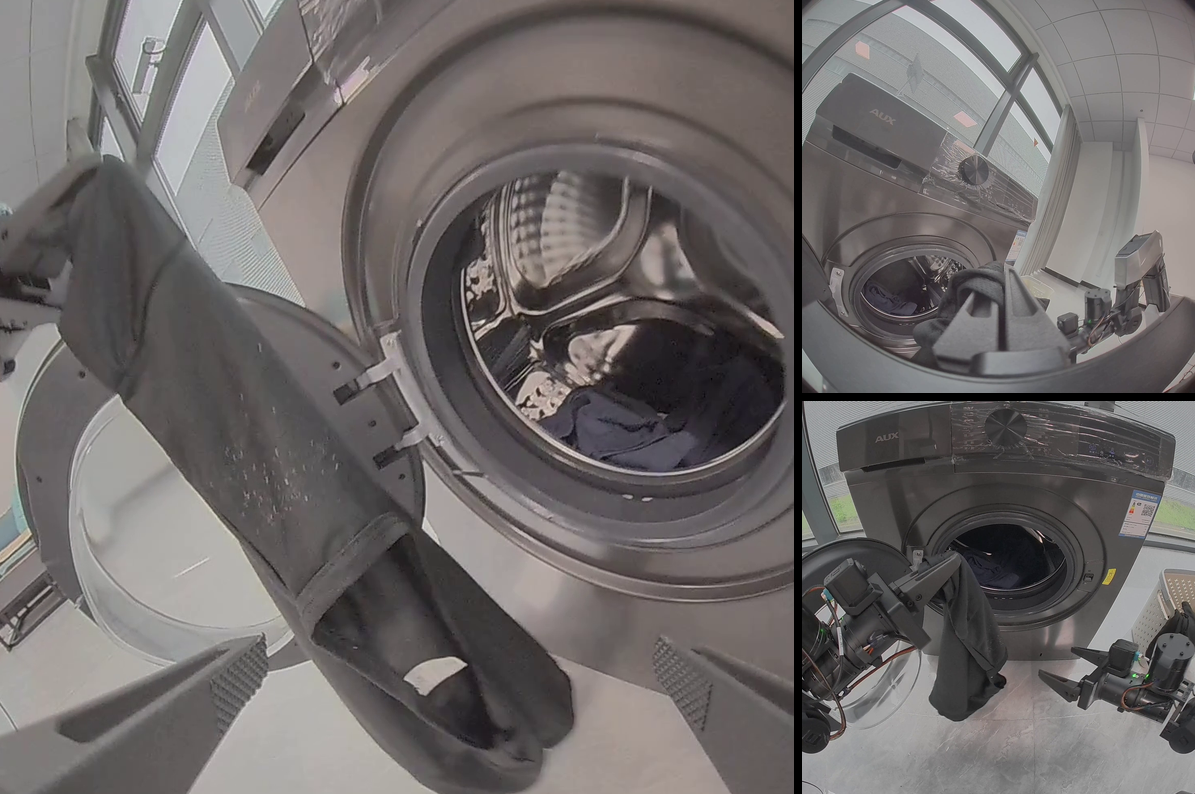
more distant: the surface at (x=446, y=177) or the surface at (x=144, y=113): surface at (x=144, y=113)
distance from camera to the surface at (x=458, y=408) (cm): 40
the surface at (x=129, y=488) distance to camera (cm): 39
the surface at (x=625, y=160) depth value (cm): 18
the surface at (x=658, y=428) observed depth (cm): 41
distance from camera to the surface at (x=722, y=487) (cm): 25
